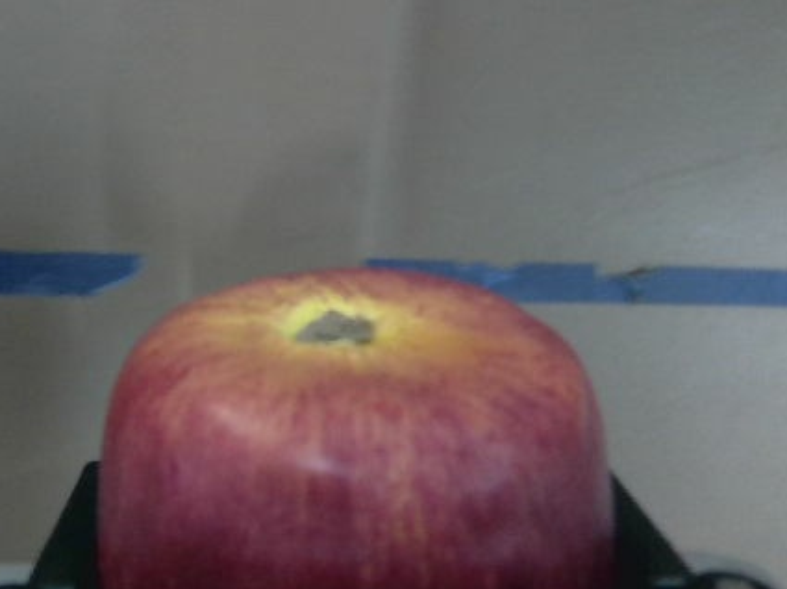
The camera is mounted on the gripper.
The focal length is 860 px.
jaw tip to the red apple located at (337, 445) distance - 1.1 in
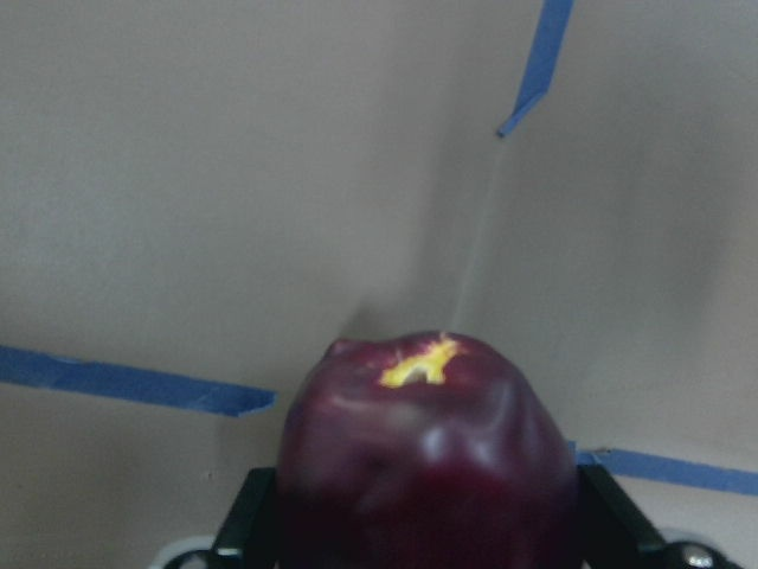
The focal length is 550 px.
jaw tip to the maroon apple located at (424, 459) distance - 0.9 in
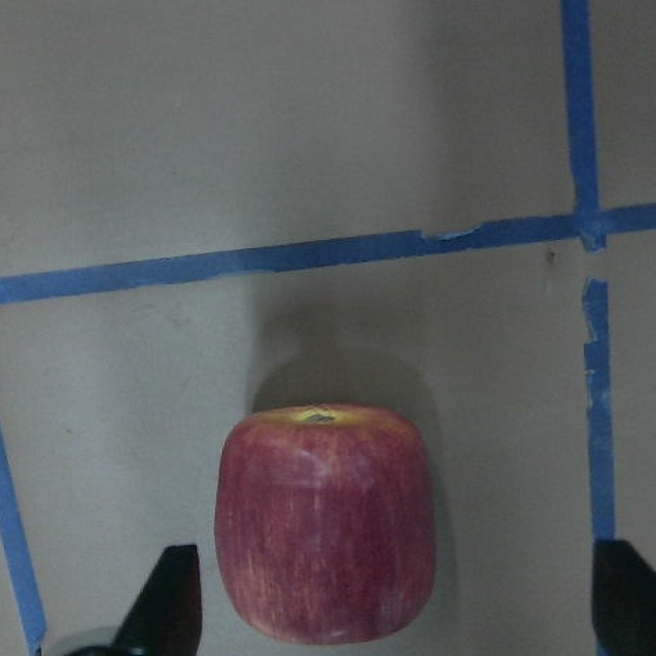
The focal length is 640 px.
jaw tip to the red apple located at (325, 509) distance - 1.1 in
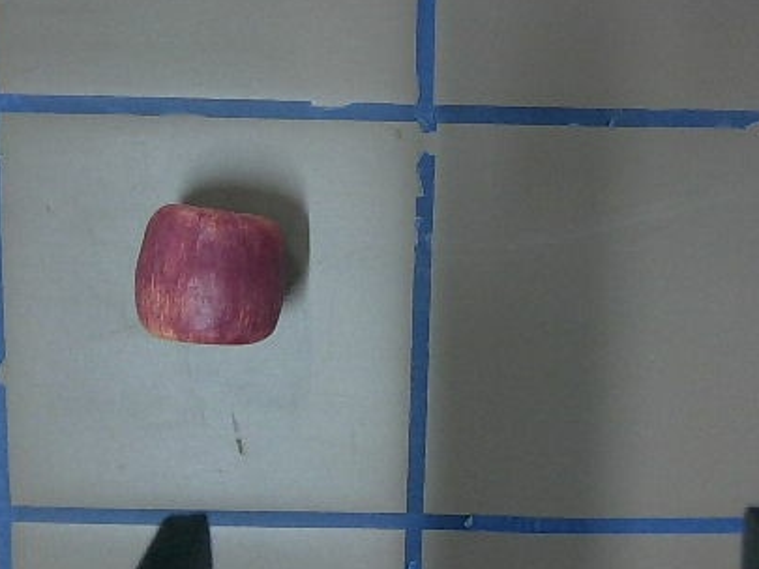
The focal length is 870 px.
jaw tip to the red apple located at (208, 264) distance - 11.4 in
